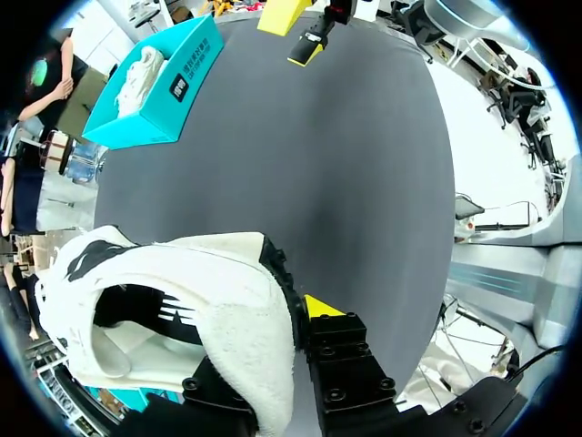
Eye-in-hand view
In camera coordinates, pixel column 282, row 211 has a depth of 34.1 centimetres.
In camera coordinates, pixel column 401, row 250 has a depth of 33.0 centimetres.
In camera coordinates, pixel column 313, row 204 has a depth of 34.0 centimetres.
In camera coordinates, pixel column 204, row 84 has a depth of 36.2 centimetres.
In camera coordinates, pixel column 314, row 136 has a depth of 34.6 centimetres.
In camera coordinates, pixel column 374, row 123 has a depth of 34.4 centimetres.
